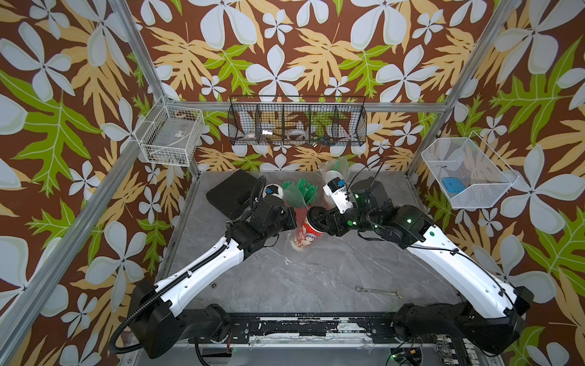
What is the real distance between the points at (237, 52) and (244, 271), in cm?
81.8
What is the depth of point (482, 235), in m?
0.79
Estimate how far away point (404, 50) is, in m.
0.80
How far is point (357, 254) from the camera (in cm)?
93.5
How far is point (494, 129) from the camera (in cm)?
73.5
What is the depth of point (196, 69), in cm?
84.8
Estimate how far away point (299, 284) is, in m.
0.86
